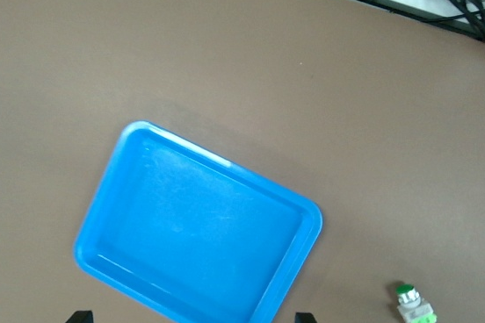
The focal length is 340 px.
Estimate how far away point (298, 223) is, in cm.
52.1
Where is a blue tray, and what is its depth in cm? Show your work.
Pixel: (207, 242)
Opposite edges: (98, 189), (290, 285)
Apparent size = sqrt((290 - 98)^2 + (285 - 189)^2) = 215 px
True size: about 33.0 cm
Depth = focal length * true size / apparent size = 340 * 33.0 / 215 = 52.2 cm
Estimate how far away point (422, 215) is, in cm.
49.6
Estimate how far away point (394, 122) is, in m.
0.490
